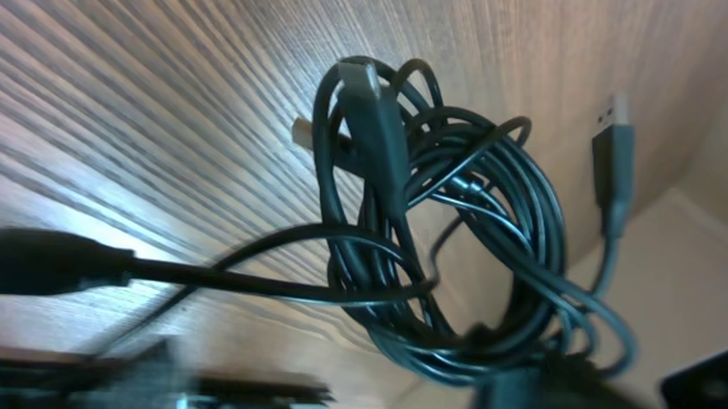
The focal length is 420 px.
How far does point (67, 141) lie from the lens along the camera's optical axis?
17.1 cm

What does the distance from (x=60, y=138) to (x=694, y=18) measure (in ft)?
1.679

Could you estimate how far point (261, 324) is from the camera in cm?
35.4

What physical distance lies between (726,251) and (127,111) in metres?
1.032

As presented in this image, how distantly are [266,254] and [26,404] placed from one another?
0.531 feet

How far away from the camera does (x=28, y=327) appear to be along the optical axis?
225mm

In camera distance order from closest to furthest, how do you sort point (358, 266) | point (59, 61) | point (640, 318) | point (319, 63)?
point (358, 266) < point (59, 61) < point (319, 63) < point (640, 318)

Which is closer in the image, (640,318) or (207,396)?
(207,396)

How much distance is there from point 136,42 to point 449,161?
0.423 ft

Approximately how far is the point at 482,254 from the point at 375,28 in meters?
0.381

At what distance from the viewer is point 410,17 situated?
0.221 metres

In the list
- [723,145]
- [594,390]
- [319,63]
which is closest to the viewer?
[594,390]

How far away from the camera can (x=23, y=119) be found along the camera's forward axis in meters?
0.157

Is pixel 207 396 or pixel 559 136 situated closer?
pixel 207 396

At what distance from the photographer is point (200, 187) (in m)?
0.223

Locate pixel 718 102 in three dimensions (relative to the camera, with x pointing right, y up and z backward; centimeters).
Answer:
(52.5, 15.0, -61.4)

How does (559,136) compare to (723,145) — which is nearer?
(559,136)

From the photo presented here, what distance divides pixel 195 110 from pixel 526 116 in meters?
0.271

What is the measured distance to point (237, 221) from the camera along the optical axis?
0.256 meters

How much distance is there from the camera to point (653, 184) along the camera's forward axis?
2.453 feet

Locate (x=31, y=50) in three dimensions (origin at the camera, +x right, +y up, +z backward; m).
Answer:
(-0.117, 0.054, -0.145)

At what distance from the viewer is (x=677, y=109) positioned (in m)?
0.538

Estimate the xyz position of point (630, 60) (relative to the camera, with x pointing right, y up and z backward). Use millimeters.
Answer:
(245, 133, -384)
